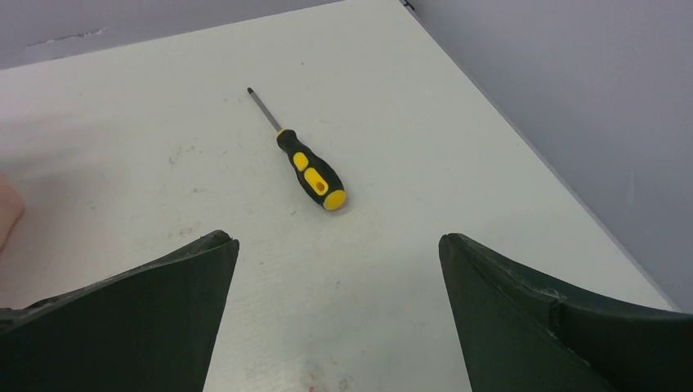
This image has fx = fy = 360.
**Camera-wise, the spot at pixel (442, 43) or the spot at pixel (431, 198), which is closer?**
the spot at pixel (431, 198)

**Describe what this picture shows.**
A screwdriver with a black and yellow handle lies on a white surface, with two dark gripper fingers in the foreground and a pinkish object partly visible at the left edge.

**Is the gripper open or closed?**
It is open.

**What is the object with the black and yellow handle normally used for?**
It is used for turning screws to tighten or loosen them.

